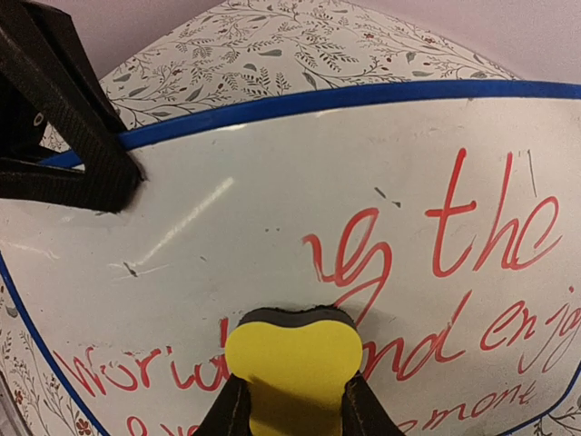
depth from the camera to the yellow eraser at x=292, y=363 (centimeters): 7.9
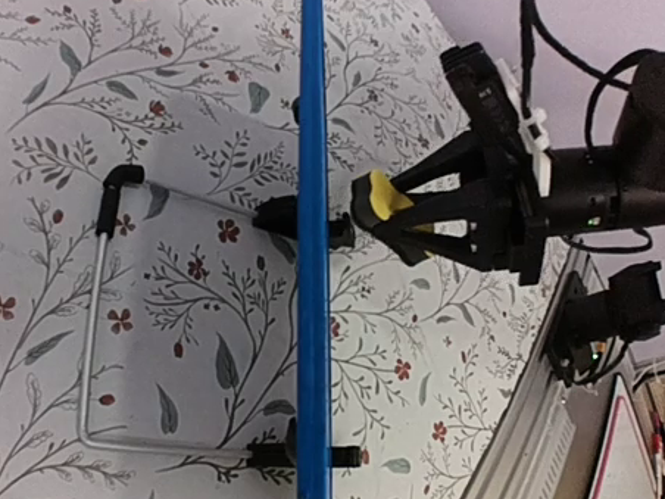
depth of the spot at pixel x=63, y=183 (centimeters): 24.3
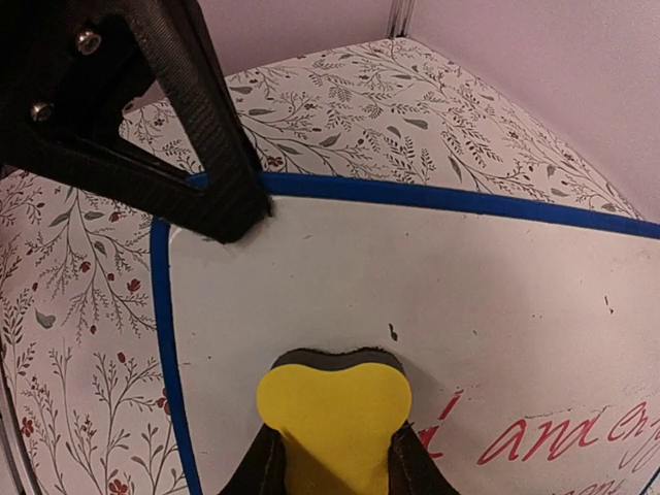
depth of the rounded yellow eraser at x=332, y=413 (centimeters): 7.9
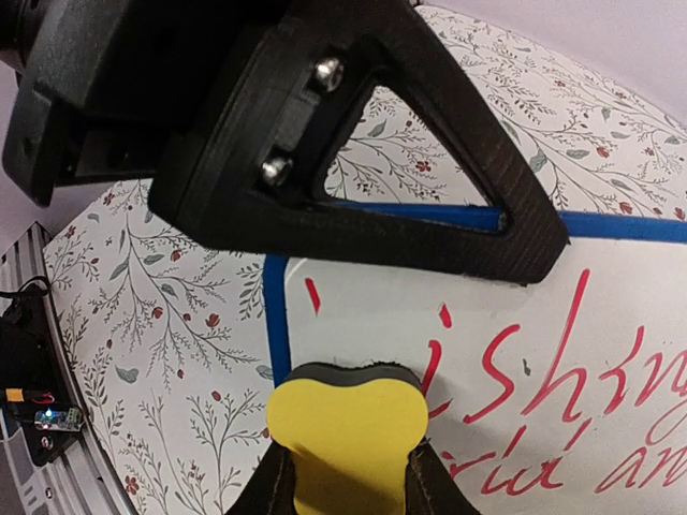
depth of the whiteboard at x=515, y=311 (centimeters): 8.4
